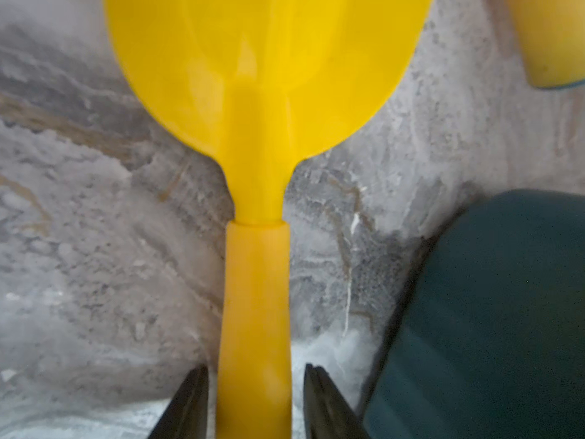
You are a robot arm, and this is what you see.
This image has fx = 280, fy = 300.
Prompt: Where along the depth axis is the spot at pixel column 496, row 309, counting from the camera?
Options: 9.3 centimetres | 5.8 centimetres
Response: 9.3 centimetres

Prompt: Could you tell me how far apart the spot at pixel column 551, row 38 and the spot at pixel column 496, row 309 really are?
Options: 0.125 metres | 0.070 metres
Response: 0.070 metres

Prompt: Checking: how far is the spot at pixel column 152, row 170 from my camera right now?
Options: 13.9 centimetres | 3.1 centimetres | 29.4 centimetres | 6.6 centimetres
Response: 6.6 centimetres

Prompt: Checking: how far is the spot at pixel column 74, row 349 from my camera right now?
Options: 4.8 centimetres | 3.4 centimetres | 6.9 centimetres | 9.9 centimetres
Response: 6.9 centimetres

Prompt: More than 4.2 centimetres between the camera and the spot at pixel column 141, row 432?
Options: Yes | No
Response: Yes

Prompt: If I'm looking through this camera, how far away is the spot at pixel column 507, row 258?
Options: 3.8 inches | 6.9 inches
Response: 3.8 inches

